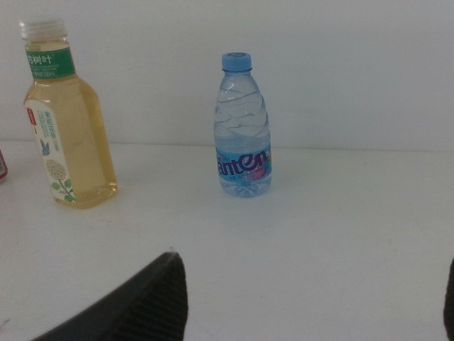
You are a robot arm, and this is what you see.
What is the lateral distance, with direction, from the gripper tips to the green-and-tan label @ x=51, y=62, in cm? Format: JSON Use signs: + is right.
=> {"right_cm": -25}
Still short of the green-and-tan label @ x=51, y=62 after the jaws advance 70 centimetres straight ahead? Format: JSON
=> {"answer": false}
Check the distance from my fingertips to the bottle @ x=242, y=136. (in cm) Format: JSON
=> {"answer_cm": 38}
